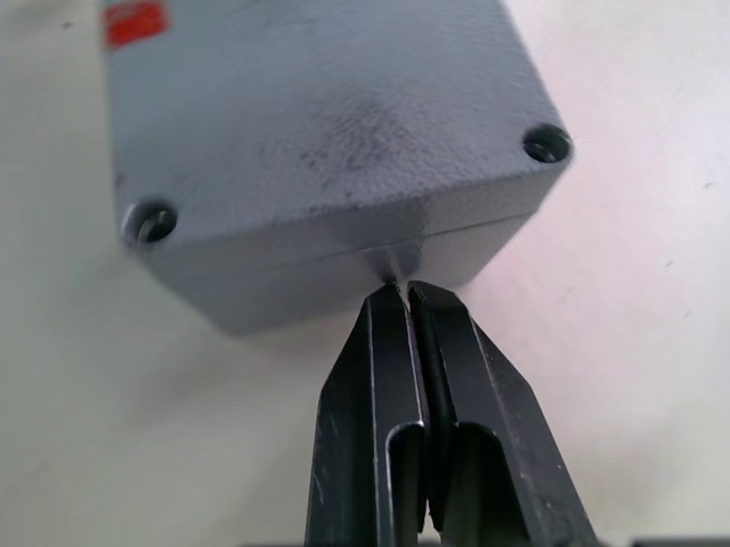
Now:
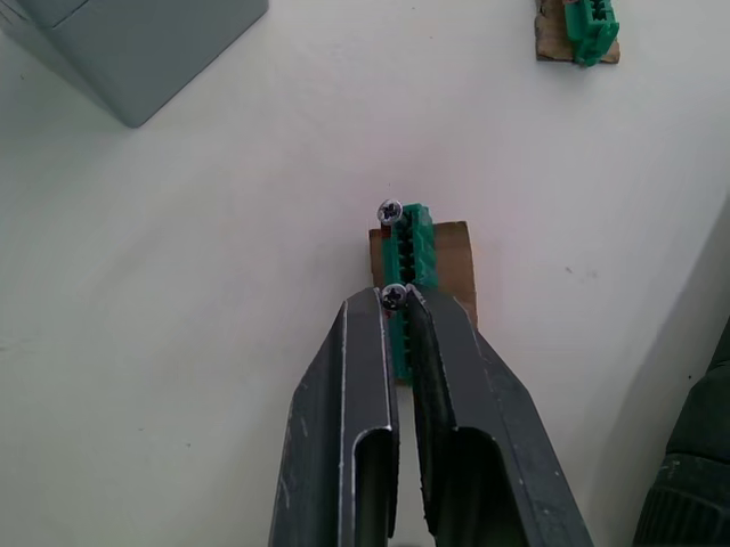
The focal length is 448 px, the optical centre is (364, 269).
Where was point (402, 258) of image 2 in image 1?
moved
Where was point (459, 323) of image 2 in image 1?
on the gripper
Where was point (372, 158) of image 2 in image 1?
[573, 443]
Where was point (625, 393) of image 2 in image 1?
out of view
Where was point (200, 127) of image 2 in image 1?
hidden
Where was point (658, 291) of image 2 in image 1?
out of view
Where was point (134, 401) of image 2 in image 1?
out of view
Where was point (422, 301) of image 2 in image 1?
on the gripper
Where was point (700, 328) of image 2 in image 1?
out of view
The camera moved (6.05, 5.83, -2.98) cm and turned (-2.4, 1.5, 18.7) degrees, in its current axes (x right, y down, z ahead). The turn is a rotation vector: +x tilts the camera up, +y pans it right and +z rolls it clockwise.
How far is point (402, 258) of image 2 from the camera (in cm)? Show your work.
Same point in image 1: it moved, so can't triangulate
Depth by eye ≈ 11.5 cm
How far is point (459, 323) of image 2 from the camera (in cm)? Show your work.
Same point in image 1: it moves with the camera, so can't triangulate
Depth by eye ≈ 7.7 cm
